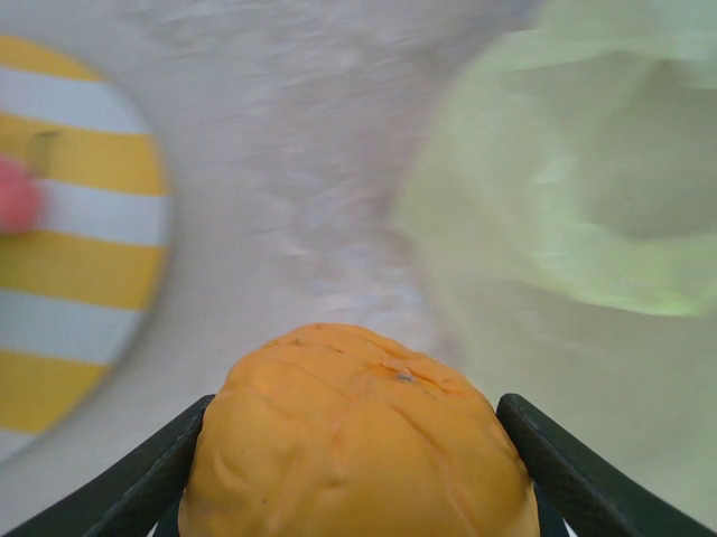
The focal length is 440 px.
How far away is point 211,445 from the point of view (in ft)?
0.244

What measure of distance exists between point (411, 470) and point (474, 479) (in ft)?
0.038

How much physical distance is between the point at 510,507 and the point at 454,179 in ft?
0.759

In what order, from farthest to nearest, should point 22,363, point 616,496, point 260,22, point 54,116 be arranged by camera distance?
point 260,22, point 54,116, point 22,363, point 616,496

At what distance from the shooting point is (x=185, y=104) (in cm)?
27.1

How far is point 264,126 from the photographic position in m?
0.274

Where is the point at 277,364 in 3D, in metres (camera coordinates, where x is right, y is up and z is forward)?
(-0.014, -0.018, 0.082)

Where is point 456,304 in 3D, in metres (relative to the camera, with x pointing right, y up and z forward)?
(0.060, -0.023, 0.256)

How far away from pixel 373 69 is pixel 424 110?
45mm

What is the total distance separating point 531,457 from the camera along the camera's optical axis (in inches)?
3.14

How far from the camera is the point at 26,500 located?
19.9cm

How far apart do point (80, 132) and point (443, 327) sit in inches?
9.31

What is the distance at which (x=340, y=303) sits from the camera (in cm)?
24.7

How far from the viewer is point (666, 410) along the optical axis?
0.253 metres

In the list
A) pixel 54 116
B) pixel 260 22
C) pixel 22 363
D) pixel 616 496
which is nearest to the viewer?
pixel 616 496

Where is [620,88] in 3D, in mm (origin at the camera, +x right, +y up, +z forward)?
(199, 132, 323)

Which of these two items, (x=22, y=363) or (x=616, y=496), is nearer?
(x=616, y=496)

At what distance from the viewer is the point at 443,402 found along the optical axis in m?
0.079

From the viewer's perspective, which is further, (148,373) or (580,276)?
(580,276)

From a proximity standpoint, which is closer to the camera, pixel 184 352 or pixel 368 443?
pixel 368 443

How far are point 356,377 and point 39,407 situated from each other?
199mm

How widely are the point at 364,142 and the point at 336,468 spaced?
240 mm

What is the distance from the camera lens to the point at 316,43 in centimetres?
29.8
